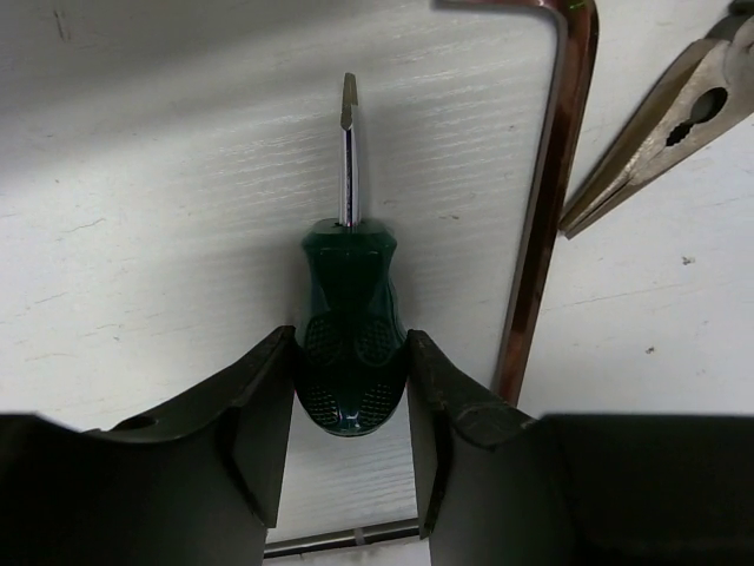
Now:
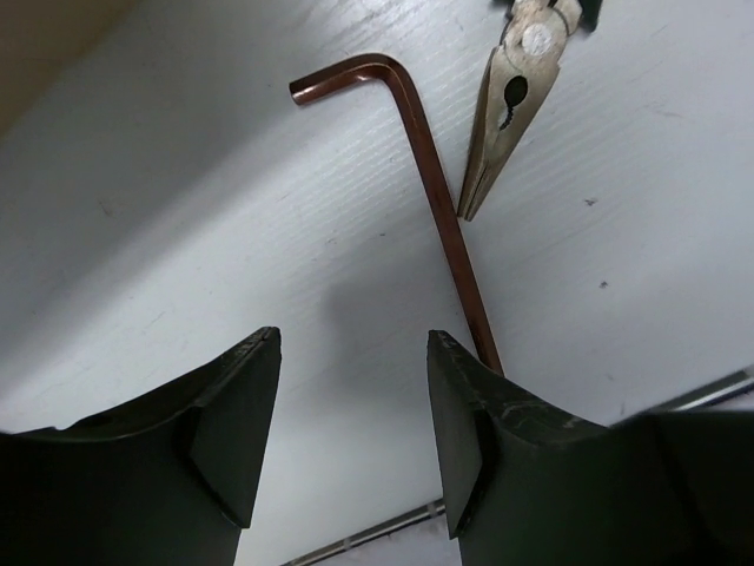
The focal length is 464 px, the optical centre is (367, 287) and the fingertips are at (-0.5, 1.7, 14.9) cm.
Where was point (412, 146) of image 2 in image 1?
[546, 123]
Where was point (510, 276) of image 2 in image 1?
[573, 315]
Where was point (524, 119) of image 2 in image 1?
[698, 143]
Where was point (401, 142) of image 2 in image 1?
[534, 111]
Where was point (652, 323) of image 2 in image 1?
[672, 401]
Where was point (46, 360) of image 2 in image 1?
out of view
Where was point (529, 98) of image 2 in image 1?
[718, 120]
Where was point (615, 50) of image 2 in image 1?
out of view
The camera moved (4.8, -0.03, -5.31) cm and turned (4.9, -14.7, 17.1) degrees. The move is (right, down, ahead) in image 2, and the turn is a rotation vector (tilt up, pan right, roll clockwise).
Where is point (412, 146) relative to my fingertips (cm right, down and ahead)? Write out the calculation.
Match in image 1: (546, 123)
Lens distortion: small
Without the rotation = (546, 123) rotated by (-4.9, 14.7, -17.1) degrees = (630, 80)
Disparity in x = 630 - 412 = 218 px
Pixels from centre = 630 - 367 = 263 px
Depth = (focal length · move right - pixels from centre · move ahead) / disparity = (464 · 4.8 - 263 · (-5.31)) / 218 = (2227.2 - (-1396.53)) / 218 = 3623.73 / 218 = 16.6 cm
Right of the camera = (x - centre x) · depth / focal length = (412 - 367) · 16.6 / 464 = 1.6 cm
Down from the camera = (y - centre y) · depth / focal length = (146 - 287) · 16.6 / 464 = -5.0 cm
Offset = (right, down, depth) - fingertips = (1.6, -5.0, 16.6) - (-0.5, 1.7, 14.9) = (2.1, -6.7, 1.7) cm
Is that point where the fingertips would close? no
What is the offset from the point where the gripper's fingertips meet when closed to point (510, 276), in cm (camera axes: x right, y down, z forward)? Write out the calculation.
Match in image 1: (573, 315)
Lens distortion: small
Without the rotation = (573, 315) rotated by (-4.9, 14.7, -17.1) degrees = (743, 270)
Disparity in x = 743 - 510 = 233 px
Pixels from centre = 743 - 367 = 376 px
Depth = (focal length · move right - pixels from centre · move ahead) / disparity = (464 · 4.8 - 376 · (-5.31)) / 233 = (2227.2 - (-1996.56)) / 233 = 4223.76 / 233 = 18.1 cm
Right of the camera = (x - centre x) · depth / focal length = (510 - 367) · 18.1 / 464 = 5.6 cm
Down from the camera = (y - centre y) · depth / focal length = (276 - 287) · 18.1 / 464 = -0.4 cm
Offset = (right, down, depth) - fingertips = (5.6, -0.4, 18.1) - (-0.5, 1.7, 14.9) = (6.1, -2.1, 3.2) cm
Is that point where the fingertips would close? no
